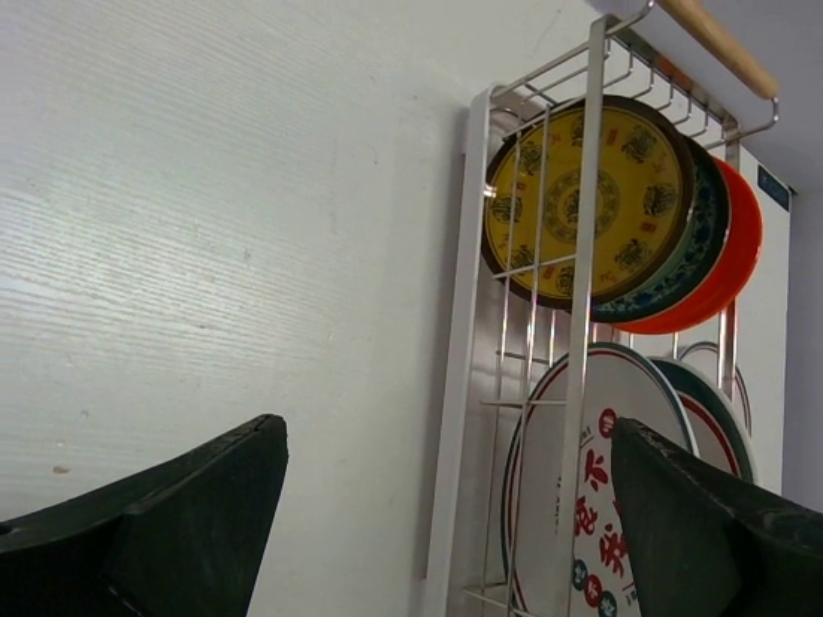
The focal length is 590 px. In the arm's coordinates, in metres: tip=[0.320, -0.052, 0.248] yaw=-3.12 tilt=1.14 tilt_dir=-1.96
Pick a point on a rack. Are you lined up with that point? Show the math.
Rack: at (483, 402)
Going straight down, the gripper lands at: (179, 425)
Error right in the picture ≈ 0.184 m
Error up in the picture ≈ 0.016 m
Picture right, in the arm's axes = (cos(yaw), sin(yaw)) = (cos(-3.12), sin(-3.12)) = (-1.000, -0.022)
Picture up, in the arm's axes = (-sin(yaw), cos(yaw)) = (0.022, -1.000)
Move = error right × picture right + error up × picture up = 0.184 × (-1.000, -0.022) + 0.016 × (0.022, -1.000) = (-0.184, -0.020) m
Target = tip + move = (0.320, -0.052) + (-0.184, -0.020) = (0.136, -0.072) m
Length of the move = √((-0.184)² + (-0.020)²) = 0.185 m
Lined up (within 0.02 m)? 0.185 ≥ 0.02, so no
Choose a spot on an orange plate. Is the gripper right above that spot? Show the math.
Orange plate: at (719, 290)
Going straight down, the gripper lands at: (179, 425)
Error right in the picture ≈ 0.311 m
Error up in the picture ≈ 0.096 m
Picture right, in the arm's axes = (cos(yaw), sin(yaw)) = (cos(-3.12), sin(-3.12)) = (-1.000, -0.022)
Picture up, in the arm's axes = (-sin(yaw), cos(yaw)) = (0.022, -1.000)
Move = error right × picture right + error up × picture up = 0.311 × (-1.000, -0.022) + 0.096 × (0.022, -1.000) = (-0.309, -0.103) m
Target = tip + move = (0.320, -0.052) + (-0.309, -0.103) = (0.011, -0.155) m
Length of the move = √((-0.309)² + (-0.103)²) = 0.326 m
Lined up (within 0.02 m)? 0.326 ≥ 0.02, so no
